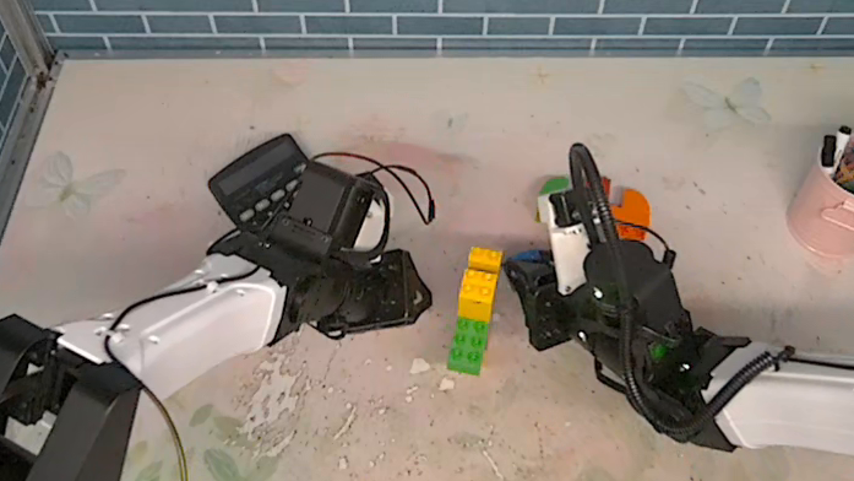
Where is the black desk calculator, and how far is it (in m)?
(237, 190), 1.058 m
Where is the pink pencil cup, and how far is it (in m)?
(835, 220), 0.983 m
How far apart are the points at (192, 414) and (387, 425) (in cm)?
19.9
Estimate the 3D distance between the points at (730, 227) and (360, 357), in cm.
45.8
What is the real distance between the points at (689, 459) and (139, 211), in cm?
67.4
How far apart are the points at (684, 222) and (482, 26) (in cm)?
38.5
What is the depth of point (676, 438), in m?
0.689
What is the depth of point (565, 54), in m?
1.266
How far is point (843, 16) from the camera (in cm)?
122.5
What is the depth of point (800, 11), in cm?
122.5
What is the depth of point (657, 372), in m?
0.713
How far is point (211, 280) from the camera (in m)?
0.606
